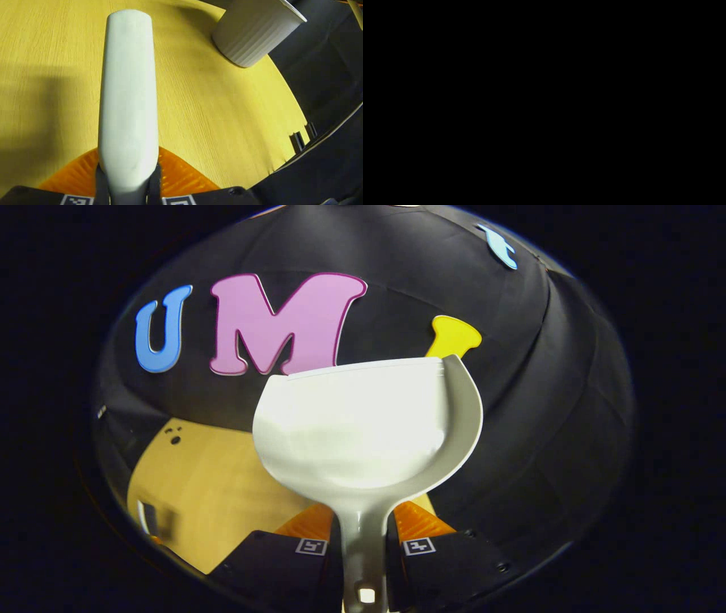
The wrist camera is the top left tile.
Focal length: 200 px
### distance from camera to the bin located at (256, 23), in cm?
39.7 cm

### depth from camera for the broom located at (127, 81)
In cm, please.
11.3 cm

### i need the depth for point (161, 165)
In cm, please.
11.8 cm

